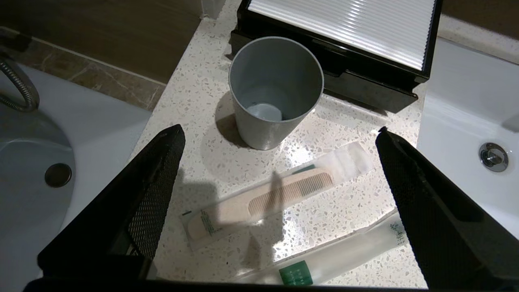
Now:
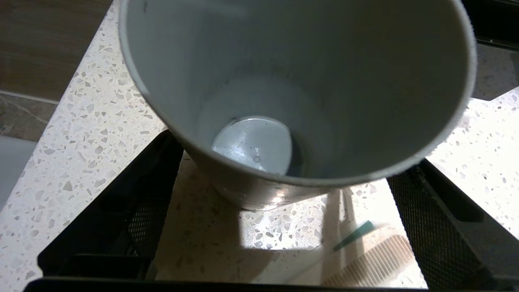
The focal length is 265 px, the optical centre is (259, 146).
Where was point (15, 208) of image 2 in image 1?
[148, 130]
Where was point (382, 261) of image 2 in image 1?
[315, 183]
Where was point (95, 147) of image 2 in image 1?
[184, 107]
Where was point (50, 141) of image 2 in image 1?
[164, 101]
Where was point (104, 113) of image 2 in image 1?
[189, 91]
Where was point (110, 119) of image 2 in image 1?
[192, 94]
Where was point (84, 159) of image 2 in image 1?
[179, 112]
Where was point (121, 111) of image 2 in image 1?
[197, 91]
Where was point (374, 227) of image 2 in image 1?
[315, 167]
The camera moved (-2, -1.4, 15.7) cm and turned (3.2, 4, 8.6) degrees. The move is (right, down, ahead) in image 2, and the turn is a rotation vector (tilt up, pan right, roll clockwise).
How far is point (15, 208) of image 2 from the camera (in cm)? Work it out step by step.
Same point in image 1: (148, 130)
Lens distortion: small
Corrected for the turn = (148, 130) rotated by (-3.2, -4, -8.6) degrees = (126, 163)
Parallax in x = 126 - 15 = 111 px
Pixels from centre = 126 - 259 = -133 px
Depth = (focal length · move right - pixels from centre · move ahead) / parallax = (265 · (-2) - (-133) · 15.7) / 111 = (-530 - (-2088.1)) / 111 = 1558.1 / 111 = 14.0 cm
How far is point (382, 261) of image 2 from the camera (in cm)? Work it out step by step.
Same point in image 1: (315, 183)
Lens distortion: small
Corrected for the turn = (315, 183) rotated by (-3.2, -4, -8.6) degrees = (302, 190)
Parallax in x = 302 - 382 = -80 px
Pixels from centre = 302 - 259 = 43 px
Depth = (focal length · move right - pixels from centre · move ahead) / parallax = (265 · (-2) - 43 · 15.7) / (-80) = (-530 - 675.1) / (-80) = -1205.1 / (-80) = 15.1 cm
